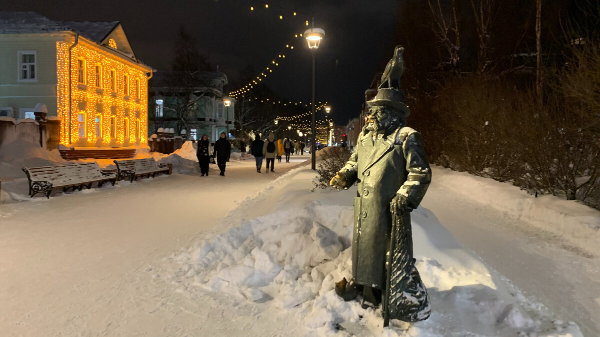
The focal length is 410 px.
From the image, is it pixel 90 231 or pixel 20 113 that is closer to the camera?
pixel 90 231

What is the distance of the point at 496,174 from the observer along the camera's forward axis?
12.8 meters

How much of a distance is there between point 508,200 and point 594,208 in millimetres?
1853

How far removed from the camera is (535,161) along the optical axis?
9.40 m

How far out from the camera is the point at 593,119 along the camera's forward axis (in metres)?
7.94

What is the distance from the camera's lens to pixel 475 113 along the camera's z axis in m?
13.6

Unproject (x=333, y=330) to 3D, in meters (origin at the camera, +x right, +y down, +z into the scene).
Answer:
(0.28, 1.37, 3.43)

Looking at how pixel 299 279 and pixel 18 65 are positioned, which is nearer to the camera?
pixel 299 279

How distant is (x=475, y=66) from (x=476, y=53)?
2.75 ft

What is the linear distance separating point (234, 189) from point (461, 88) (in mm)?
9297

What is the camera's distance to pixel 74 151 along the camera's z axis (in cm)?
2280

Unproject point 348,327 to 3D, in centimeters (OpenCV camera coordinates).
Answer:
(42, 137, 351)

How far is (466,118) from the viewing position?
14.0 metres

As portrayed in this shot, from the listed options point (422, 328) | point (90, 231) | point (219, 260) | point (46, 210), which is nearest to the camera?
point (422, 328)

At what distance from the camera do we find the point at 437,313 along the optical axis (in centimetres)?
354

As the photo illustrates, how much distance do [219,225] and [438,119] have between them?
13581 mm

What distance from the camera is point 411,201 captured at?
310cm

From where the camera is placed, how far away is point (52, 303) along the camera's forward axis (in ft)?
13.5

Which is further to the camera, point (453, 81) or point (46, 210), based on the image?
point (453, 81)

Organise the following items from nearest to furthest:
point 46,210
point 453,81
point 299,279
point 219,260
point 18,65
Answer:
point 299,279, point 219,260, point 46,210, point 453,81, point 18,65

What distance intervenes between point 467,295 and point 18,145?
18.4 meters

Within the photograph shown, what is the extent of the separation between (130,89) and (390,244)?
115ft

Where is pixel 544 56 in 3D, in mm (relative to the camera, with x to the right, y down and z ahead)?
(10432, -4805, 17406)
